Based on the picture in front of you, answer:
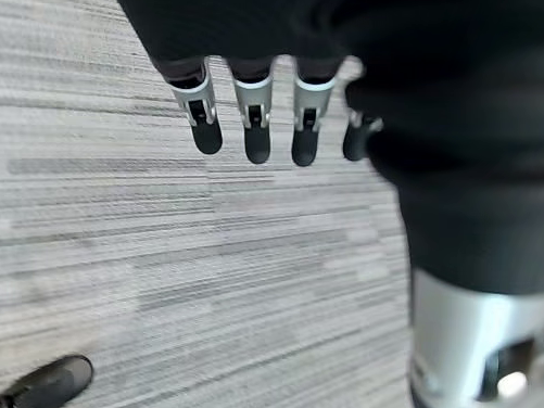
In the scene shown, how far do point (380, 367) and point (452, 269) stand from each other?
796 mm

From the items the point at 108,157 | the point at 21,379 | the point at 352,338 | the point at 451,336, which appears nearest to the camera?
the point at 451,336

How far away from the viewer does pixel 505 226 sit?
2.12 inches

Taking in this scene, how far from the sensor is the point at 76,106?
0.607 meters

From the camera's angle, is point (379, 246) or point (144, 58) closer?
point (144, 58)

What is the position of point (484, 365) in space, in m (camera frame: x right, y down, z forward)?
(0.051, 0.039, 0.076)

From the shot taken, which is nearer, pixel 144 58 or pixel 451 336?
pixel 451 336

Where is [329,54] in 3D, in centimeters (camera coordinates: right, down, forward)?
(1.5, -3.9, 9.0)

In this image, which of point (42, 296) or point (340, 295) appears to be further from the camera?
point (340, 295)

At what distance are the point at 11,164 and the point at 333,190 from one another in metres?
0.588

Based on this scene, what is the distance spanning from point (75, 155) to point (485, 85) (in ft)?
2.136

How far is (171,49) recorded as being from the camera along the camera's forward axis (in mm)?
102

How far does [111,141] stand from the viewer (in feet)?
2.026

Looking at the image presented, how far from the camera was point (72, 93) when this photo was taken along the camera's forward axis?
608mm

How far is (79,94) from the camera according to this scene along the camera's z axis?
612mm

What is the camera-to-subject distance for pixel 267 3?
7.4cm

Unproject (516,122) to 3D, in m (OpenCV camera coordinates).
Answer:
(0.036, -0.012, 0.047)

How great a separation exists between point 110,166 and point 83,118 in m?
0.088

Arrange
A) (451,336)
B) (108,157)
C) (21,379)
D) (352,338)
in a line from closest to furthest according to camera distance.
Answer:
(451,336) < (21,379) < (108,157) < (352,338)

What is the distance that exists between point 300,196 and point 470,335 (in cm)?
68.0

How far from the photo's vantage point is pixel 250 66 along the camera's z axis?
13.4 cm

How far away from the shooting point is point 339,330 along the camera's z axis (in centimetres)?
72.0

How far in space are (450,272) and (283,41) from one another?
0.068 metres
